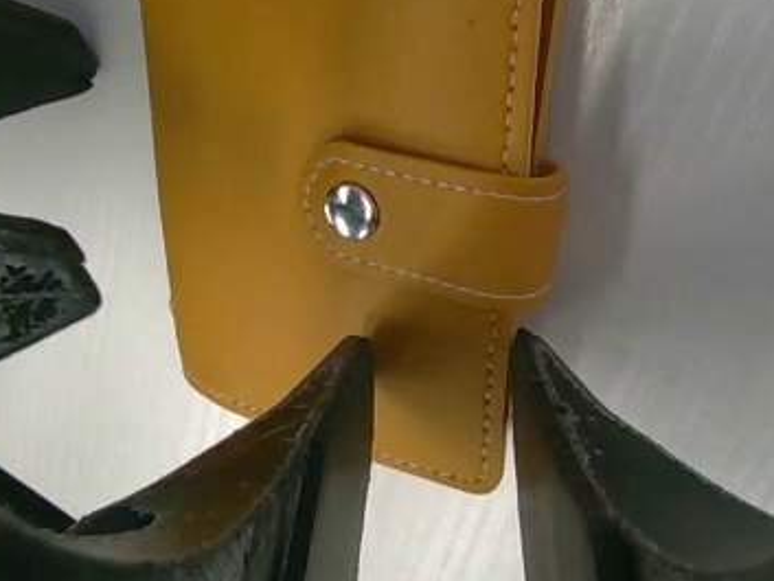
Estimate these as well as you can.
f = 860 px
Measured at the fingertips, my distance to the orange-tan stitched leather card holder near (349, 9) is 5.9 cm.
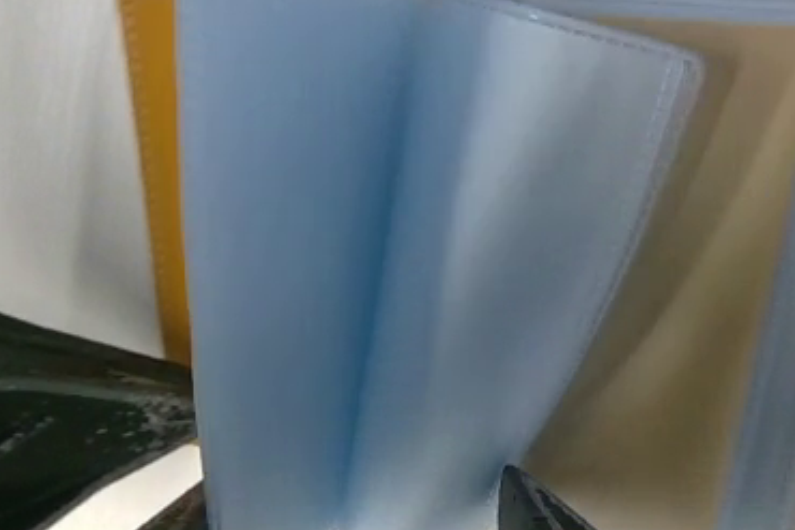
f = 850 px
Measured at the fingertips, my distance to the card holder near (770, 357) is 7.1 cm.
